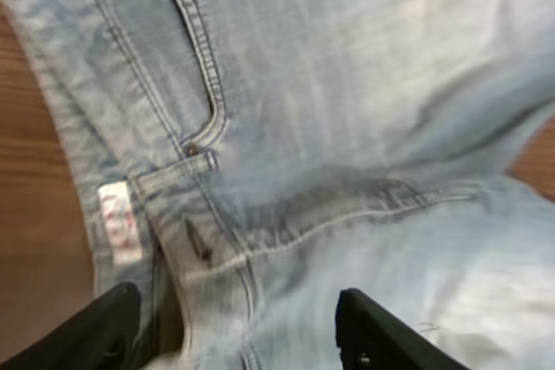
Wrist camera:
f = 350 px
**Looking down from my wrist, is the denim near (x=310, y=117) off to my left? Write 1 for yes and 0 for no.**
0

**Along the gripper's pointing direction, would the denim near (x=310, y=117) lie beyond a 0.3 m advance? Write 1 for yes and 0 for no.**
0

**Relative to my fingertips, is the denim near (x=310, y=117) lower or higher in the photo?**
higher

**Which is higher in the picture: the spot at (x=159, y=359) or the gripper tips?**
the gripper tips

